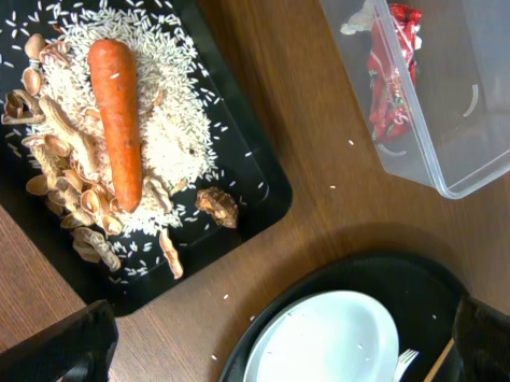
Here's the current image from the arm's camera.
1. In the wrist camera image, what side-to-side and up-down translation aligns the tool tip with the carrot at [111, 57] in centimeters? Round it. Digits only. Count right and down as positive.
(-13, -5)
2. How much farther forward along the gripper's axis is the carrot than the fingertips in centimeters? Round it. Digits only.
20
3. How far to the side of the end effector does the brown chunk at [216, 203] lie in centimeters? Round it. Digits only. Use signs: + is right.
-6
4. how far is the brown chunk at [216, 203] in front of gripper along the direction its pointing
Answer in centimeters. Round it. Digits only.
20
